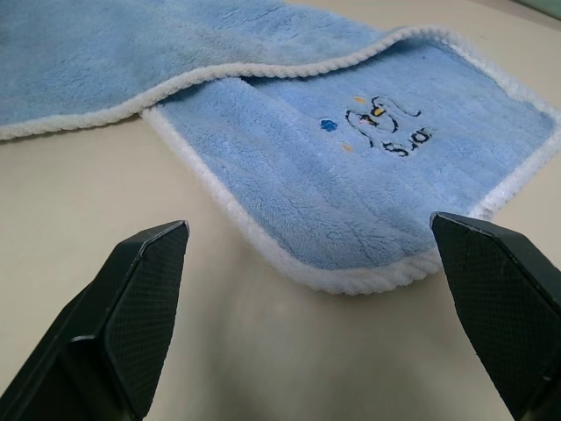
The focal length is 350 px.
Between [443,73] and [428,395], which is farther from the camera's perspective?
[443,73]

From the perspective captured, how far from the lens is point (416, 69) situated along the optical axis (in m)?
0.245

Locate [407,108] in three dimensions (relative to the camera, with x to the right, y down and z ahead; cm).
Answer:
(8.1, -6.3, 21.2)

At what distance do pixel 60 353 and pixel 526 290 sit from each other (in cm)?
8.1

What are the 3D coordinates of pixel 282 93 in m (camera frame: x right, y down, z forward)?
(0.004, -0.072, 0.211)

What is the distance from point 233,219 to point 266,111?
0.248ft

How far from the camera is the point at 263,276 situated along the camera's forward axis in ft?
0.433

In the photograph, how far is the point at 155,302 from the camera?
75 millimetres

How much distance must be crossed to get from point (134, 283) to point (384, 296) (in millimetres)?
94

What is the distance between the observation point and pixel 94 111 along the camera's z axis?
17.8cm

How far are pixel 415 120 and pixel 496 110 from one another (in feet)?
0.201

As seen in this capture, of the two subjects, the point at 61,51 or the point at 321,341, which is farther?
the point at 61,51

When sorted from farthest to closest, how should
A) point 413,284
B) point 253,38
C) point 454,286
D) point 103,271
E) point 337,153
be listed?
point 253,38 → point 337,153 → point 413,284 → point 454,286 → point 103,271

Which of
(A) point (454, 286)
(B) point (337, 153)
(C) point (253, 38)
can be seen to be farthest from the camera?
(C) point (253, 38)

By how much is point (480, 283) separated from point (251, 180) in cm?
10.3

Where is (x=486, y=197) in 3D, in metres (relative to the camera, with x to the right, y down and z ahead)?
(0.103, -0.006, 0.168)

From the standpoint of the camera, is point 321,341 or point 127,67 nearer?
point 321,341

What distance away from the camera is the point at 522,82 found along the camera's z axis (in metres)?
0.246

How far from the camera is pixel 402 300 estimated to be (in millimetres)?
127

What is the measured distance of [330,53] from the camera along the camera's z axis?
9.56 inches

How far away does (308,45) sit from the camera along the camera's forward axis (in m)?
0.250

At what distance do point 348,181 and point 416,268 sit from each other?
52mm

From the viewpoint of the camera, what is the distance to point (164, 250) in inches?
3.28
